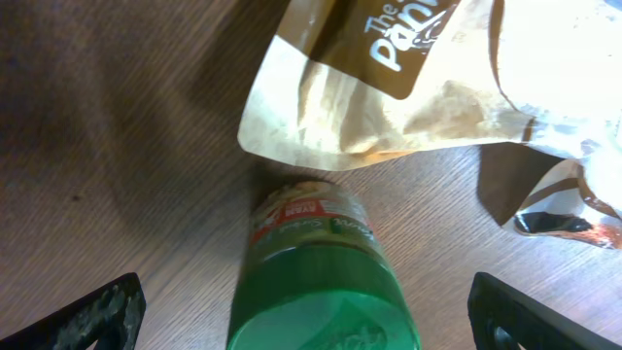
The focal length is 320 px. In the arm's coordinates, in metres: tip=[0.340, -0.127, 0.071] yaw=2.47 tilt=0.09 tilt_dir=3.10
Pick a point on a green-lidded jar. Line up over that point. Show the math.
Green-lidded jar: at (318, 299)
Going straight down, the gripper lands at: (307, 288)
Gap right in the picture ≈ 0.003 m
Gap up in the picture ≈ 0.000 m
Picture right, in the arm's axes = (cos(yaw), sin(yaw)) = (cos(2.47), sin(2.47)) = (-0.783, 0.622)
Picture up, in the arm's axes = (-sin(yaw), cos(yaw)) = (-0.622, -0.783)
Move = gap right × picture right + gap up × picture up = 0.003 × (-0.783, 0.622) + 0.000 × (-0.622, -0.783) = (-0.002, 0.002) m
Target = tip + move = (0.340, -0.127) + (-0.002, 0.002) = (0.338, -0.125) m
Distance to move = √((-0.002)² + 0.002²) = 0.003 m
Lined up to begin with (within 0.02 m)? 0.003 < 0.02, so yes
